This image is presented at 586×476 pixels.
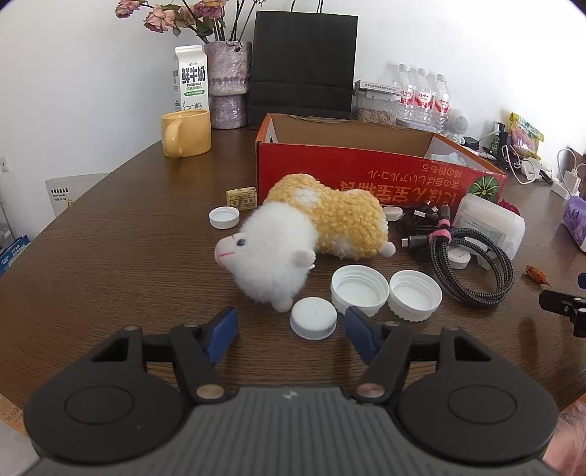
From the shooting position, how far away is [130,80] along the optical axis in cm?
64.6

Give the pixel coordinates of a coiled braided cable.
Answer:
(472,271)

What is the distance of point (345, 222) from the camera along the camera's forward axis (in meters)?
0.20

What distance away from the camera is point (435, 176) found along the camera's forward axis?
0.28m

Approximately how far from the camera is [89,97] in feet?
2.16

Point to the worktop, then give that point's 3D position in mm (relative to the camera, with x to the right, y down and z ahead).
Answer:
(121, 249), at (-164, 5, 227)

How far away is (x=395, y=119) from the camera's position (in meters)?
0.65

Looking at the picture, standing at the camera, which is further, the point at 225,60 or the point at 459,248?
the point at 225,60

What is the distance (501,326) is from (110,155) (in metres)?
1.10

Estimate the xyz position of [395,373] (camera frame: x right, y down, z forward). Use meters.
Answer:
(0.029, 0.036, 0.066)

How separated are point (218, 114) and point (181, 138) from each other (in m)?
0.27

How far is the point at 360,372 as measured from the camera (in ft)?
0.47

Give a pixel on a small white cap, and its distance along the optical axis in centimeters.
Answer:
(313,318), 16.5 centimeters

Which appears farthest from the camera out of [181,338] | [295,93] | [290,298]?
[295,93]

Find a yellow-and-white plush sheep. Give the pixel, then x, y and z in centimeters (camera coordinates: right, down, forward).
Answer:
(307, 234), at (1.1, -0.7, 18.4)

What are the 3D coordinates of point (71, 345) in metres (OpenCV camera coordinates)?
(-0.154, 0.070, 0.135)

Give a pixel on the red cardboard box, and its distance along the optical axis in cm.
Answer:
[366, 164], 27.1 cm

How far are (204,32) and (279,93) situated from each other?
0.846 feet

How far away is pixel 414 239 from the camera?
0.23 meters

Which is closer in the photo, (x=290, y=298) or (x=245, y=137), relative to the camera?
(x=290, y=298)

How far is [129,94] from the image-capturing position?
67.3cm

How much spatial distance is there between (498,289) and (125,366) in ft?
0.87
